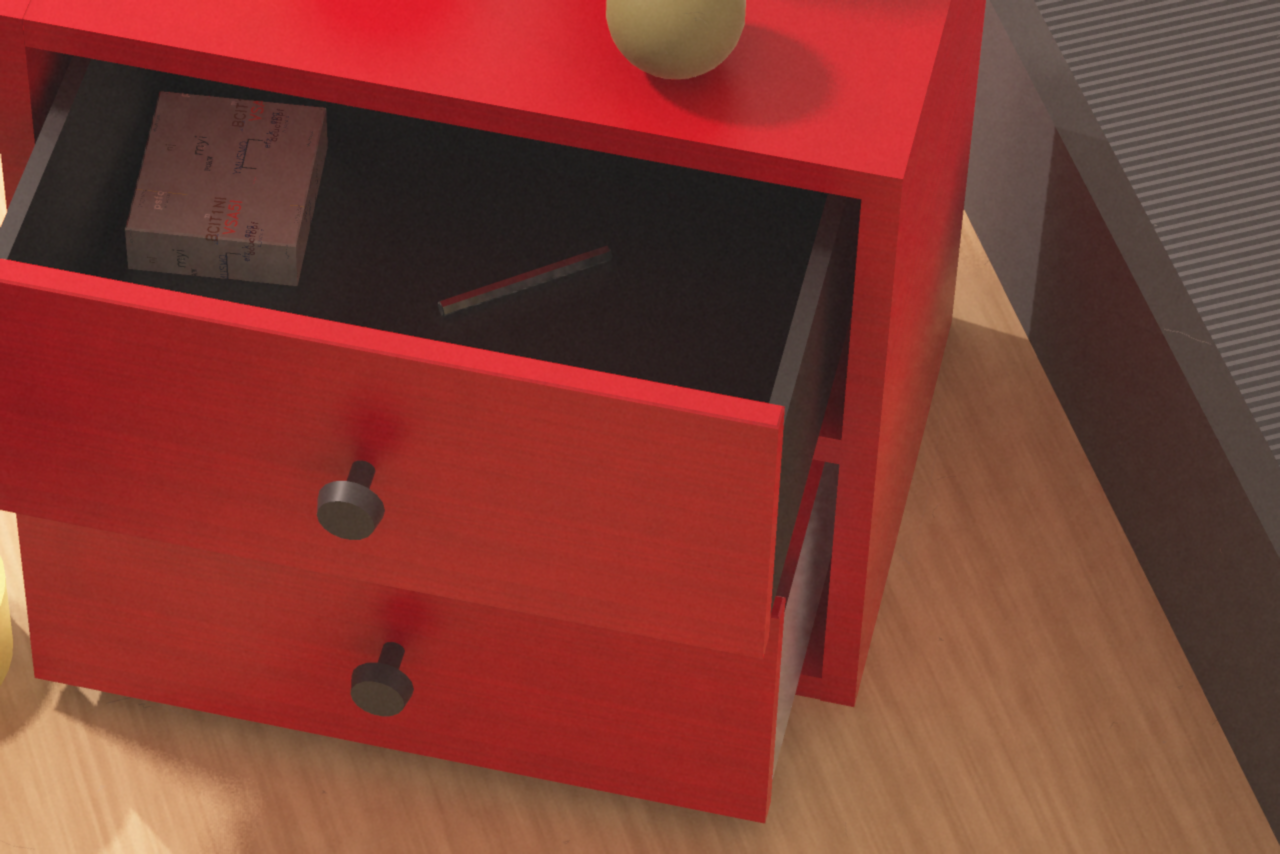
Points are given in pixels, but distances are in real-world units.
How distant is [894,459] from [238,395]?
35.9 centimetres

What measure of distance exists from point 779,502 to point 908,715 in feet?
0.905

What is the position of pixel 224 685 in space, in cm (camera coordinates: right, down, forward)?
(-18.5, 11.5, 222.2)

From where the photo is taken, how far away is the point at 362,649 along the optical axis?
7.147 feet

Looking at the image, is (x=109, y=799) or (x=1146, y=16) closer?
(x=109, y=799)

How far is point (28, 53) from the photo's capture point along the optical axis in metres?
2.071

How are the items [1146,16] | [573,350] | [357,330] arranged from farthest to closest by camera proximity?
[1146,16], [573,350], [357,330]

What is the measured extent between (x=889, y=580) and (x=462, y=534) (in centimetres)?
34.0

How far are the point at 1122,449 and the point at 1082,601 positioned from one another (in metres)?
0.073

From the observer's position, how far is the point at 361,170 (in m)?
2.226

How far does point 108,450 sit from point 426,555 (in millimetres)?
137

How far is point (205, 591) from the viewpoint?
2172 mm

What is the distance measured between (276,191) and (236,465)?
0.185 meters

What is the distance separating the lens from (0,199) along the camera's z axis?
8.081 ft

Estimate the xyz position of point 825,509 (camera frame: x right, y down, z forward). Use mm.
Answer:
(83, 37, 2234)

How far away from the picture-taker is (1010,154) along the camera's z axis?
238.0 cm

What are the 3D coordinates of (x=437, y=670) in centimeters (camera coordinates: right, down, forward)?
(-8.8, 10.6, 217.7)

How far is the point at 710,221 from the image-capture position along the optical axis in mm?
2211

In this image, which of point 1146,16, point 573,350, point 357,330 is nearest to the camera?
point 357,330

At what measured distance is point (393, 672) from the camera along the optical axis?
2.149 metres

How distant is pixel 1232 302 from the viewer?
3.622 meters

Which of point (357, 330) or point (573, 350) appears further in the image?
point (573, 350)
